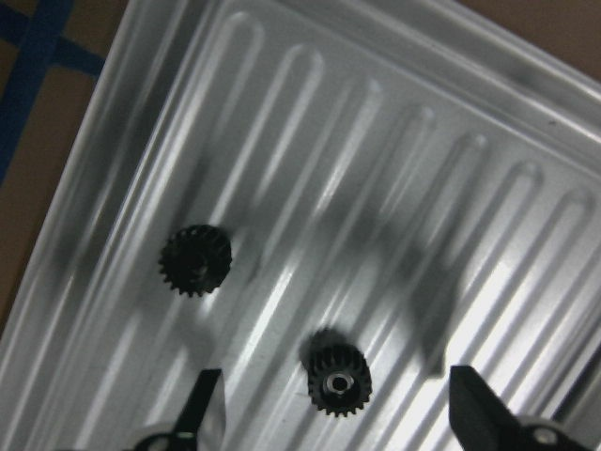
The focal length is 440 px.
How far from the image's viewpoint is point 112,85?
0.128m

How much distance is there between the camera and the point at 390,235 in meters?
0.146

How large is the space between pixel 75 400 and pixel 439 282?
0.445 feet

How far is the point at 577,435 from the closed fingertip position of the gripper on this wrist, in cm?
9.4

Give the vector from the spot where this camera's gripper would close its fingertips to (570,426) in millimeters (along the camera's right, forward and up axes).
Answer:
(88, 1, -17)

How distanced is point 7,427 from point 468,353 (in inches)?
6.60

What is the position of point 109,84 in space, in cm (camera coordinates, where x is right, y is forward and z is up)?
(-5.7, 12.8, 4.1)

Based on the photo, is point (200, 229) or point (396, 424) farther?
point (396, 424)

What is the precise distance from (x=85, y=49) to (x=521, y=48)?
134 millimetres

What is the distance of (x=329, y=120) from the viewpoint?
139 mm

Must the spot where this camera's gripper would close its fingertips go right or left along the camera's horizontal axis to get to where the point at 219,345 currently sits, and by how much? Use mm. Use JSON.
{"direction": "left", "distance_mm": 41}

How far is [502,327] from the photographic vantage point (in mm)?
153

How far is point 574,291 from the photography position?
0.151m

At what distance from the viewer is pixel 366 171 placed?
142 millimetres

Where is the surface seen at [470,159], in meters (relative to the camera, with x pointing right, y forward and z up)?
(0.055, 0.142, 0.021)

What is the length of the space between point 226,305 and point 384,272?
5.5 cm

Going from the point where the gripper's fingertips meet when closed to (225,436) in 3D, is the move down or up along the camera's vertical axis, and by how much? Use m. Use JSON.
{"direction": "down", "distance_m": 0.020}

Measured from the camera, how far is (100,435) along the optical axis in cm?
15.9

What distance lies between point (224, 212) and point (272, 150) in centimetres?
2.6

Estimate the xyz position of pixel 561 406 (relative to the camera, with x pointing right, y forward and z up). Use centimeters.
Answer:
(9.5, 16.0, -6.7)

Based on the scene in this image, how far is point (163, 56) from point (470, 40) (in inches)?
3.65

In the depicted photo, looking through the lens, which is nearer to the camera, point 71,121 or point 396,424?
point 71,121

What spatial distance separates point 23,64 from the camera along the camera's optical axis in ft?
0.442

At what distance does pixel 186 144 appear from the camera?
0.457 feet
